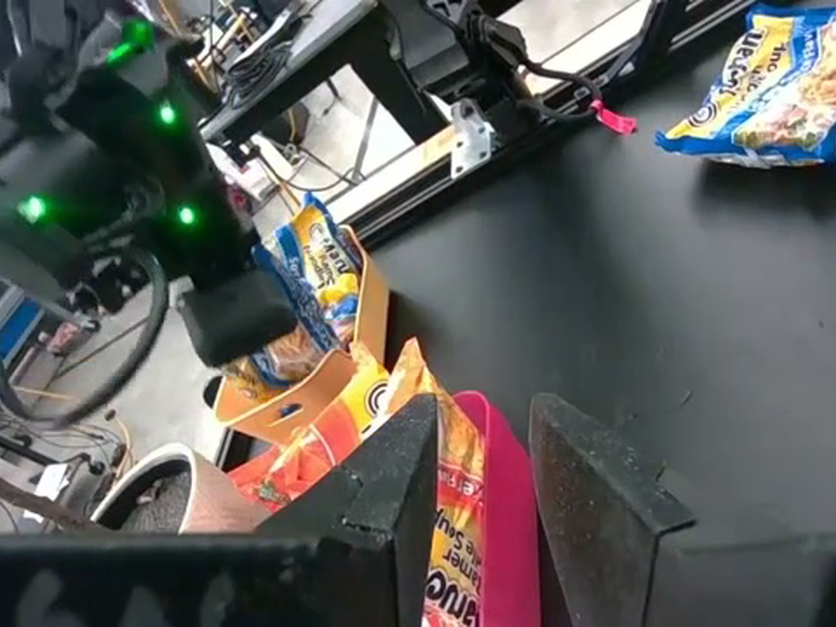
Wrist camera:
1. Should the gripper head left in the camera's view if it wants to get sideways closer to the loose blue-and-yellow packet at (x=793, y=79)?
no
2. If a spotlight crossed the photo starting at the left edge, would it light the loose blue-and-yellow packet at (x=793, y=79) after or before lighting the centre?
after
